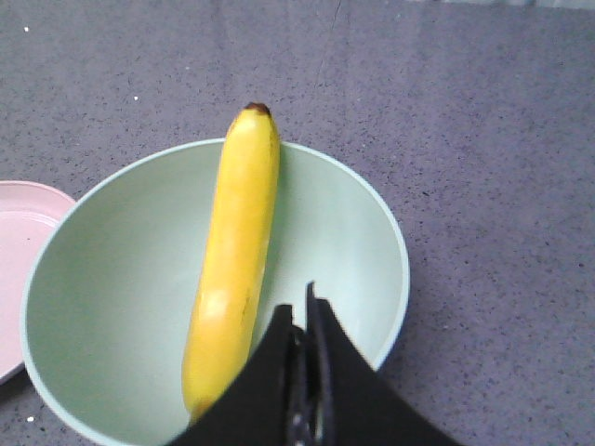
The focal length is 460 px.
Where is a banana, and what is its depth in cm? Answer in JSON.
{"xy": [228, 295], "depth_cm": 27.6}
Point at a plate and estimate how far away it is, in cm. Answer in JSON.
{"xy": [33, 208], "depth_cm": 38.6}
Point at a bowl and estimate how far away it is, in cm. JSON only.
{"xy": [108, 301], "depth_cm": 28.4}
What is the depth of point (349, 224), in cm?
29.8
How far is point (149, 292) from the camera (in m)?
0.309
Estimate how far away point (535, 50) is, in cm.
54.5
